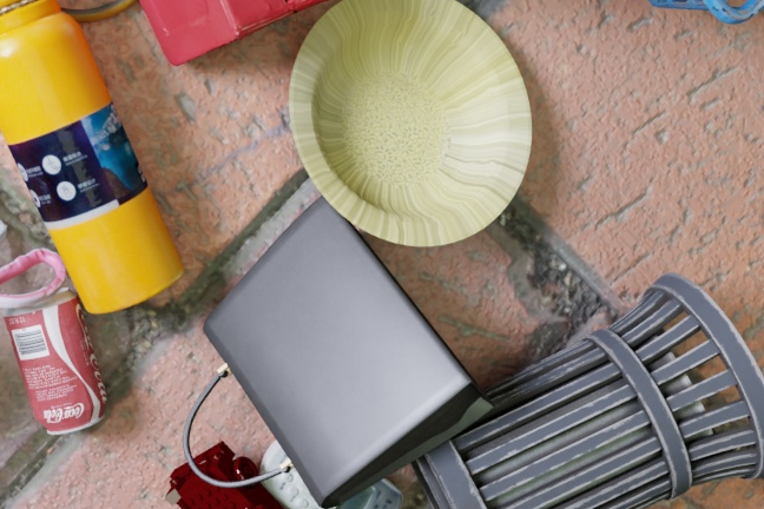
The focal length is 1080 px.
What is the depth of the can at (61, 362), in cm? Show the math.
Endpoints: (39, 305), (78, 431)
Actual size ≈ 9.4 cm
Size in pixels = √((78 − 39)² + (431 − 305)²) = 132 px
Distance from the camera = focal length × actual size ÷ size in pixels = 1080 × 9.4 ÷ 132 = 76.9 cm
